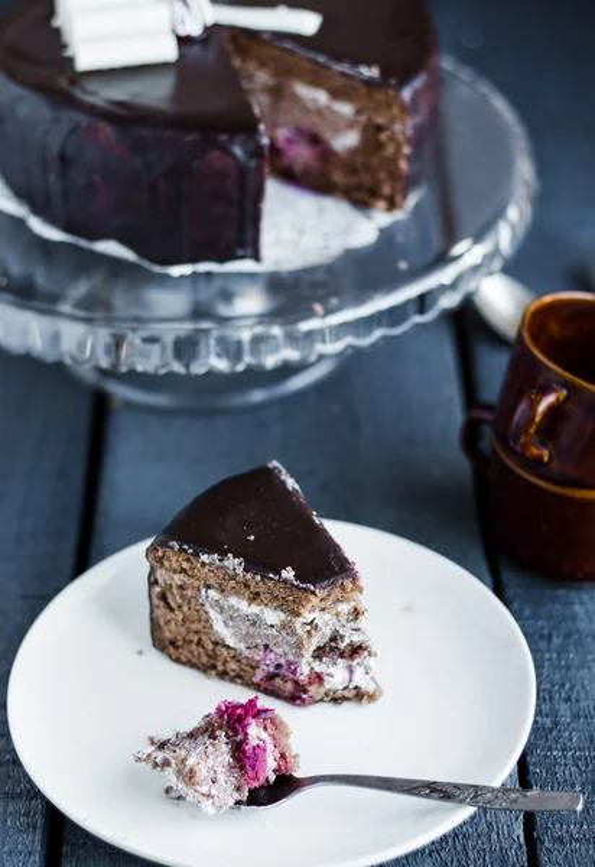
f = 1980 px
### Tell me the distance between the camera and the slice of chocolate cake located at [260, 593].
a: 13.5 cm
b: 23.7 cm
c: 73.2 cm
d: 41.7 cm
c

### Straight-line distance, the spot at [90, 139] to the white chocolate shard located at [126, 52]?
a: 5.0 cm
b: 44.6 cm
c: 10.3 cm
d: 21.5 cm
a

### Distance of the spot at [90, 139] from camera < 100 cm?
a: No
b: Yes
b

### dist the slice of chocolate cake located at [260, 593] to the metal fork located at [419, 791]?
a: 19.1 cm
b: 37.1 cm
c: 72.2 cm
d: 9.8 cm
d

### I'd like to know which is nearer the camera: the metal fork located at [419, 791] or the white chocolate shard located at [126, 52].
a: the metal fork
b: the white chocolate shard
a

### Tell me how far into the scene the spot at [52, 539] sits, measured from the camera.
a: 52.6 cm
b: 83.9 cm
b

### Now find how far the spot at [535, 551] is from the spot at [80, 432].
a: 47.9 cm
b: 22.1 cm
b

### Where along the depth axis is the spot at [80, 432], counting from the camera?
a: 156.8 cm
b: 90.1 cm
b

